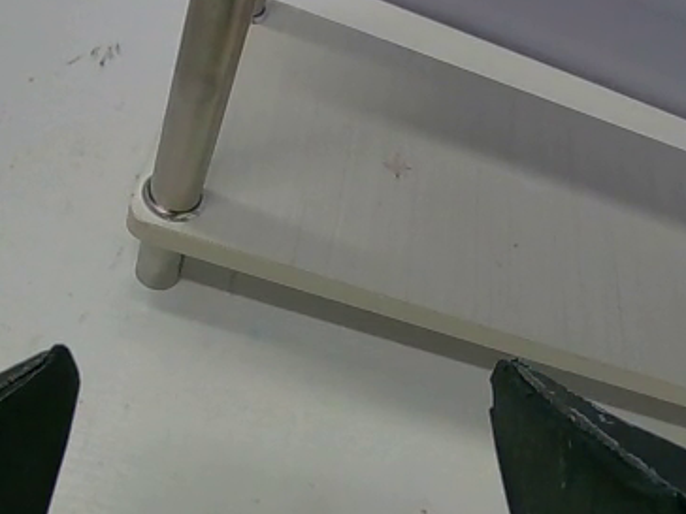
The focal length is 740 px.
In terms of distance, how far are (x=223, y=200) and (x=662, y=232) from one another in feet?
0.90

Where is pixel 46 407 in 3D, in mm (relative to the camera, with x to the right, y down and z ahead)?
(-54, 27, 130)

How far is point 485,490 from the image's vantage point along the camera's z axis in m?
0.40

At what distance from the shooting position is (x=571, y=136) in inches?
19.16

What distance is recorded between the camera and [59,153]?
426 mm

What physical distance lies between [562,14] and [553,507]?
56.3 centimetres

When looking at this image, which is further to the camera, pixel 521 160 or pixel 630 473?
pixel 521 160

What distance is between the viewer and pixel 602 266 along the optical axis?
0.43m

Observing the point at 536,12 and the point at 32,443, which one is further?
the point at 536,12

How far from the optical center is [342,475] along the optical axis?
0.37 m

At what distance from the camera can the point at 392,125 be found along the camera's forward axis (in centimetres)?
43.6

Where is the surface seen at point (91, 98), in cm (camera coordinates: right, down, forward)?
(-15.7, -9.9, 45.7)

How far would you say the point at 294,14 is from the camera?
466mm

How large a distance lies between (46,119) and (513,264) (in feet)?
0.94

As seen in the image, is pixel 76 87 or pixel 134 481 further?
pixel 76 87

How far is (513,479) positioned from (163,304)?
29.0 cm

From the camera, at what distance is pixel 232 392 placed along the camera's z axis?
37.9 cm

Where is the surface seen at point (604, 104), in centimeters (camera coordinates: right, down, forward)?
(21.9, -12.8, 63.4)

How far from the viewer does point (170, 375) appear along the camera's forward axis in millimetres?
372

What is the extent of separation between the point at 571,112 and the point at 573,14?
145mm

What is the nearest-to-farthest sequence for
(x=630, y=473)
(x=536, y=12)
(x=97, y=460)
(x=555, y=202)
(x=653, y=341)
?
(x=630, y=473), (x=97, y=460), (x=653, y=341), (x=555, y=202), (x=536, y=12)

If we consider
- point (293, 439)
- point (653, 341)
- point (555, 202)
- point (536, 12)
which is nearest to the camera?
point (293, 439)

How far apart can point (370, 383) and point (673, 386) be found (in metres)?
0.16
